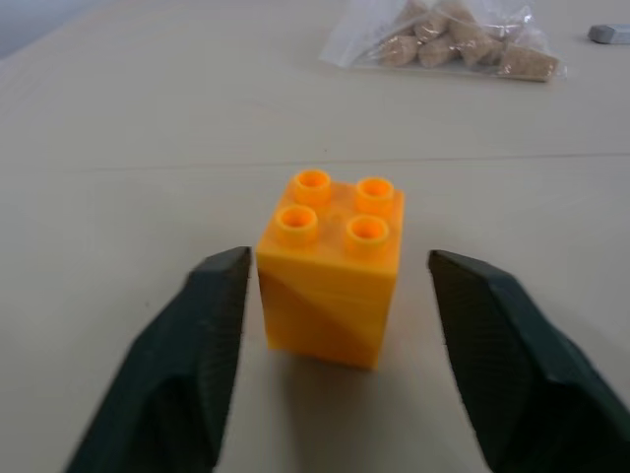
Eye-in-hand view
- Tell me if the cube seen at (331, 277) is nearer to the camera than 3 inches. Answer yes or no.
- no
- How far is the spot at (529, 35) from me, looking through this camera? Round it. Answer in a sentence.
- Seen from the camera, the spot at (529, 35) lies at a depth of 11 inches.
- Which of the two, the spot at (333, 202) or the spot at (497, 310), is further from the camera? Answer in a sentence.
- Of the spot at (333, 202) and the spot at (497, 310), the one with the larger depth is the spot at (333, 202).
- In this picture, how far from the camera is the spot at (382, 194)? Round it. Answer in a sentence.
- Judging by eye, the spot at (382, 194) is 4 inches from the camera.
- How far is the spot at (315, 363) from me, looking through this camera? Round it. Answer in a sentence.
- Judging by eye, the spot at (315, 363) is 4 inches from the camera.
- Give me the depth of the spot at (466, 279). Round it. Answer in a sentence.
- In camera coordinates, the spot at (466, 279) has a depth of 3 inches.
